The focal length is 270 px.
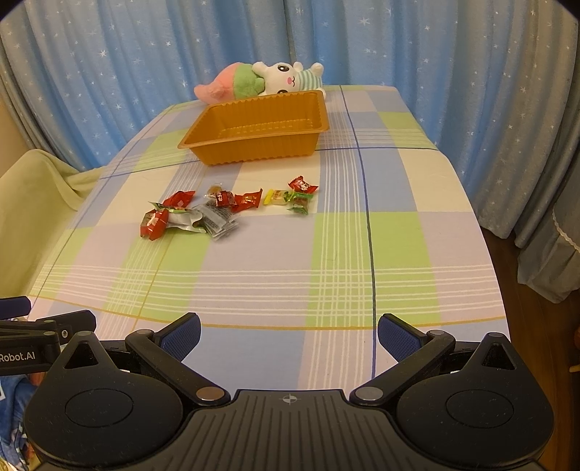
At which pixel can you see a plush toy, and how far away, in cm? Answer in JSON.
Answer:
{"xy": [261, 82], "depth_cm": 60.9}

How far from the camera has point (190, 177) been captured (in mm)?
496

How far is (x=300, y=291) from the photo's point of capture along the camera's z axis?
1.023 feet

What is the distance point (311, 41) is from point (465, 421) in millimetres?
961

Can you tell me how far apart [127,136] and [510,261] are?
6.593 ft

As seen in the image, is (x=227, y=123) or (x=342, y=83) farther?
(x=342, y=83)

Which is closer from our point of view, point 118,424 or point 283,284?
point 118,424

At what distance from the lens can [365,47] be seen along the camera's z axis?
65.0 centimetres

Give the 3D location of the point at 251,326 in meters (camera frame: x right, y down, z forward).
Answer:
(-0.041, 0.083, 0.292)

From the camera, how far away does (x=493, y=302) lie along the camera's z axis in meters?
0.255

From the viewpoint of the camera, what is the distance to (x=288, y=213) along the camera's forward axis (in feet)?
1.295

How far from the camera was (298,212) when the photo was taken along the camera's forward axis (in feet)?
1.289

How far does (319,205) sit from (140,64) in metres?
0.951

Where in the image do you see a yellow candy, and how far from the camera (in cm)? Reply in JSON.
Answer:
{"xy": [276, 198], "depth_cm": 40.2}

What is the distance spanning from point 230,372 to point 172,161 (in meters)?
0.482

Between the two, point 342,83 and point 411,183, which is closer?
point 411,183

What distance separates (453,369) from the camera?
7.6cm

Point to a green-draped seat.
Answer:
(33, 203)

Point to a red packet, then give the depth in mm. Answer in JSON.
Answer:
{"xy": [154, 224], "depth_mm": 373}

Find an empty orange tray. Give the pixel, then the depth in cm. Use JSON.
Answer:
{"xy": [254, 152], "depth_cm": 46.9}

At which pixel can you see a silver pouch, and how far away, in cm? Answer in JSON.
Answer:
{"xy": [185, 219], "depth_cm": 38.4}

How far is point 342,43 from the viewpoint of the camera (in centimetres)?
67.9

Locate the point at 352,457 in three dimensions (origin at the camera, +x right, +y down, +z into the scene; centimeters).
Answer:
(1.1, 3.7, 3.8)
